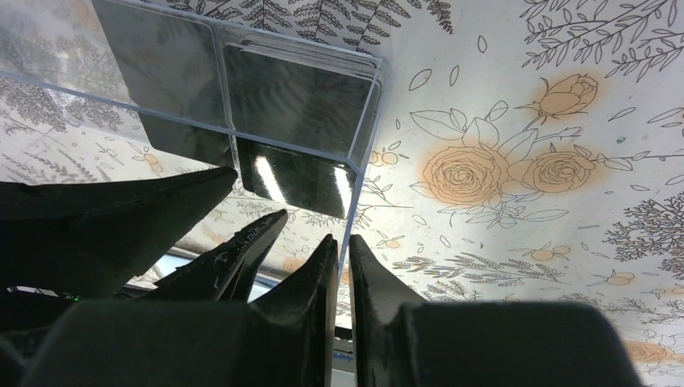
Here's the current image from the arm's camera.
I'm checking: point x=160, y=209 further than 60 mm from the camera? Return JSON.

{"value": true}

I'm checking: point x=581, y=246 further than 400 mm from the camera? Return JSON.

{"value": false}

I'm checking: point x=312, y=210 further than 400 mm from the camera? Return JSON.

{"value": false}

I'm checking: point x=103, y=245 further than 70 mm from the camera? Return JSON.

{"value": true}

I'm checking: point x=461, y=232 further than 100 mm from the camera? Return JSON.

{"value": true}

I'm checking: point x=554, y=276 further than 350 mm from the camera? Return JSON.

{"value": false}

